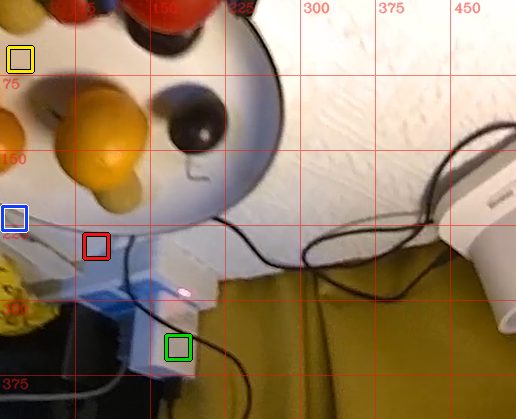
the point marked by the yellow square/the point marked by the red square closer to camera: The point marked by the yellow square.
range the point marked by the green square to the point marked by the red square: 93 millimetres.
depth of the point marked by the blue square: 290 millimetres.
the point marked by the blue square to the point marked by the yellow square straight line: 147 millimetres.
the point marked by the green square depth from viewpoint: 312 millimetres.
